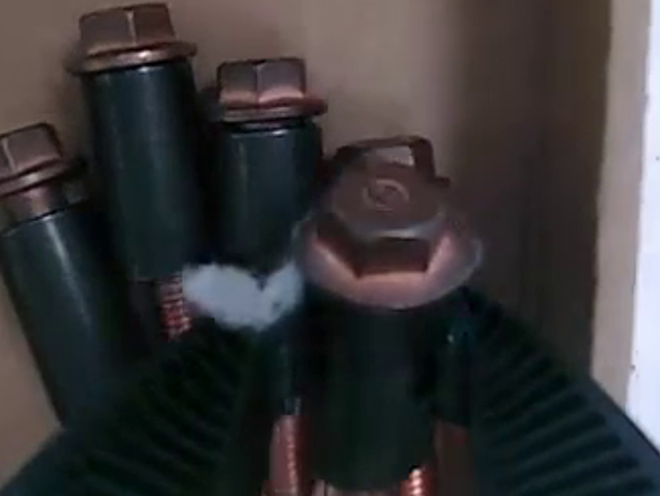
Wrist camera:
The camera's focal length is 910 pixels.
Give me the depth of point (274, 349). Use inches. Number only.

4.7

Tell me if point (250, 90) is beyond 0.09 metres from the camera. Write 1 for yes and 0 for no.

1

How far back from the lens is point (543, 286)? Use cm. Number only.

15.0

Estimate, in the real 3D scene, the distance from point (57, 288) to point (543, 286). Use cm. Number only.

7.8

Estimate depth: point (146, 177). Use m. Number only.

0.145

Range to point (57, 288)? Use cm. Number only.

14.9

